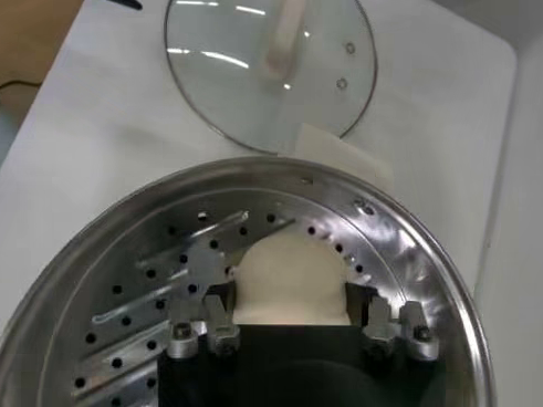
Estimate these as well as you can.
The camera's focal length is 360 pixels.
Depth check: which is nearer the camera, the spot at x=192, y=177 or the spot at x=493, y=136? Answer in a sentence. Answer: It's the spot at x=192, y=177.
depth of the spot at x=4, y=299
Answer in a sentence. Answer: It's about 36.2 centimetres away.
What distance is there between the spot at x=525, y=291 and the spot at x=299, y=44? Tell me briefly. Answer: roughly 41.3 centimetres
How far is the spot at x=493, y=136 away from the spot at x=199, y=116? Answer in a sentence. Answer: My estimate is 43.1 centimetres.
